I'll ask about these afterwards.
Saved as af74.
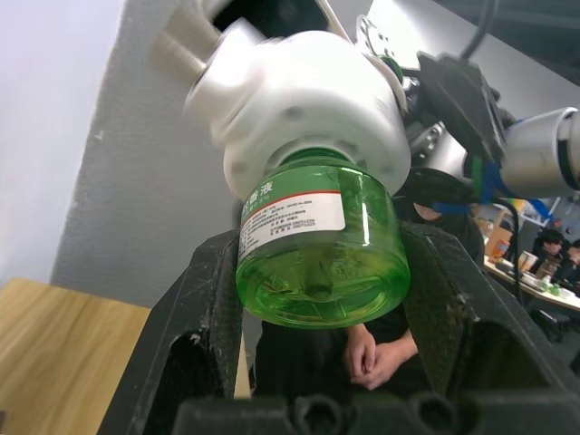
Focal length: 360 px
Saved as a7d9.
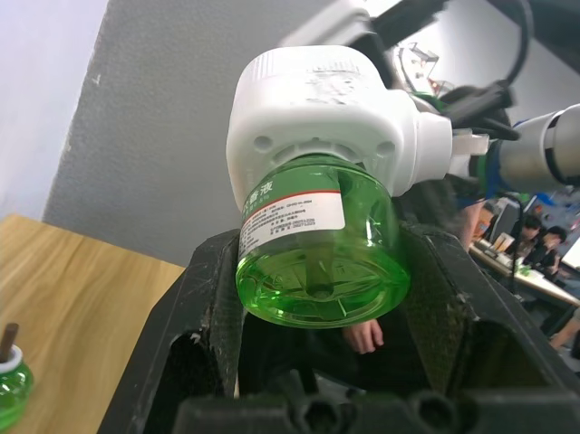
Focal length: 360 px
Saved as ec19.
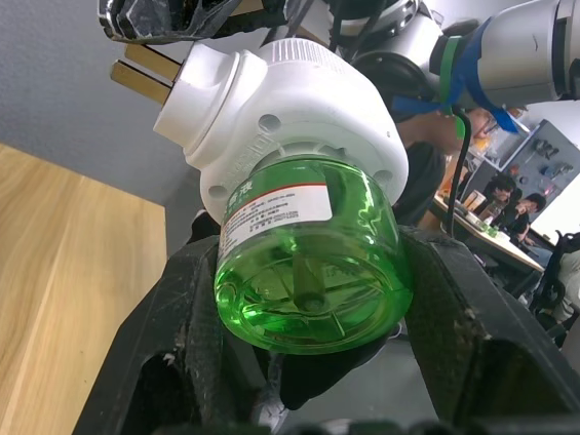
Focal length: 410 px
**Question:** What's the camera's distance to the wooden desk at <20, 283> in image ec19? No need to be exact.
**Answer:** About 0.29 m.

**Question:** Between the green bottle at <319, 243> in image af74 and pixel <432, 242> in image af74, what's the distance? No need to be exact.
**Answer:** About 0.03 m.

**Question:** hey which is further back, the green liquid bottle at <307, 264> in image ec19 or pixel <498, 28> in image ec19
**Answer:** Pixel <498, 28> in image ec19.

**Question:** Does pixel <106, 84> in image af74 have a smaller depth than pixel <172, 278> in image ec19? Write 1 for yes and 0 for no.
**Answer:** 0

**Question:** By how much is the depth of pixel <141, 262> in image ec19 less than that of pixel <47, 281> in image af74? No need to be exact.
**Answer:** 0.19 m.

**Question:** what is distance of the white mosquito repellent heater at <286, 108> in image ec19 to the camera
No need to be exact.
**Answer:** About 0.10 m.

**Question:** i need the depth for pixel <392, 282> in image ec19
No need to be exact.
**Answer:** About 0.08 m.

